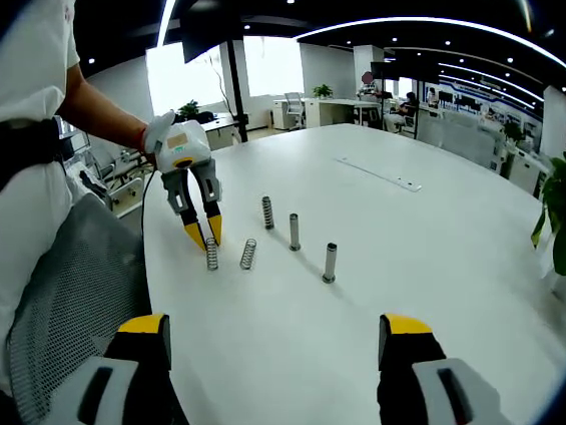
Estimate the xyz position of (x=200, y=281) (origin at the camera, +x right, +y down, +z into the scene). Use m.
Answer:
(-0.116, 0.096, 0.271)

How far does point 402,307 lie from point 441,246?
0.156 m

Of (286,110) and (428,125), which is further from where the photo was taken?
(286,110)

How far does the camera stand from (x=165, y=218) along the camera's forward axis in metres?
0.426

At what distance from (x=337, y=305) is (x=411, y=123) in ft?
15.237

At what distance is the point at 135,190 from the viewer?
2.568 m

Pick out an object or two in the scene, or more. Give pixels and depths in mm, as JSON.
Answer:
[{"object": "pins", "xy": [293, 232], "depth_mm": 297}]

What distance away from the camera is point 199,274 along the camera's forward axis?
0.929 ft

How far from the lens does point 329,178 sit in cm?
52.4

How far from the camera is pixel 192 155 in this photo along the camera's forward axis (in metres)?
0.238

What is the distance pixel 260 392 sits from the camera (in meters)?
0.145

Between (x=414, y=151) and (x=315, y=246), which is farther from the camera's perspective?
(x=414, y=151)

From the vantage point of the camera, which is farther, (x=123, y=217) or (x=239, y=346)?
(x=123, y=217)

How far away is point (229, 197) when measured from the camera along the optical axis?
47.4 cm

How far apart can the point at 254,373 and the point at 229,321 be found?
0.072 meters

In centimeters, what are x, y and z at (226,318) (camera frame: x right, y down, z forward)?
(-6.6, 12.4, 22.1)

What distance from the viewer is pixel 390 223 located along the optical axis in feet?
1.152

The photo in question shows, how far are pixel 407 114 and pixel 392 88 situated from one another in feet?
7.266
